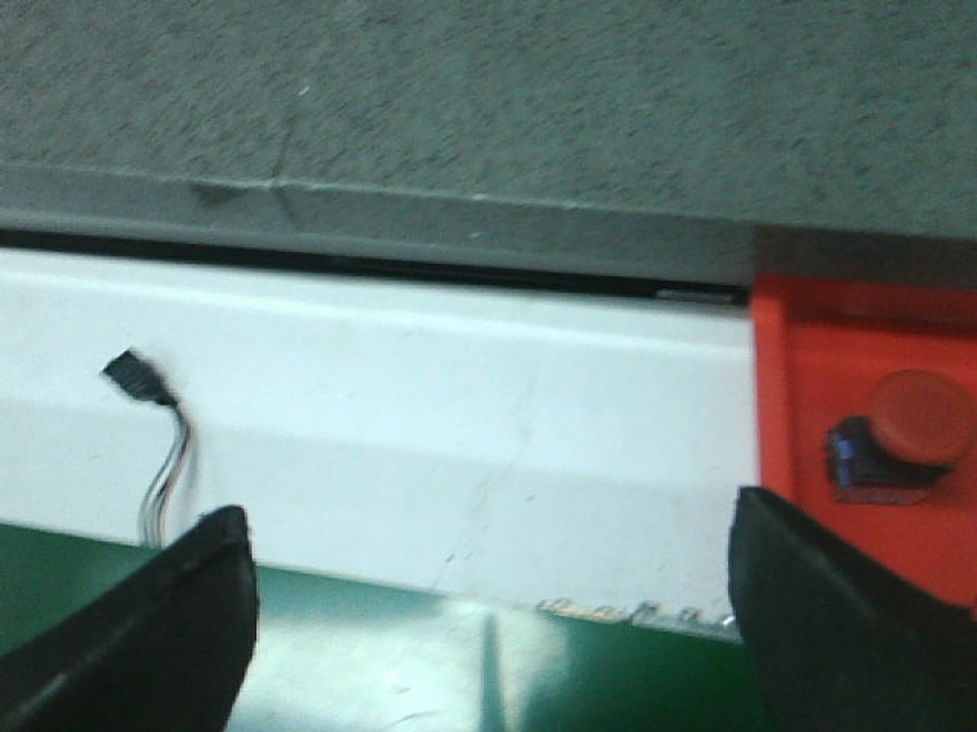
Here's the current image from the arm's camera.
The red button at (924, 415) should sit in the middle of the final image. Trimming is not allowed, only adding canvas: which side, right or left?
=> right
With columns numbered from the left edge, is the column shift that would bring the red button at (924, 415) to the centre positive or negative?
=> negative
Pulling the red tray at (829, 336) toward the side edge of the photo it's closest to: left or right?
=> right
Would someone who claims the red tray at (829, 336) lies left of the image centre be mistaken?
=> yes
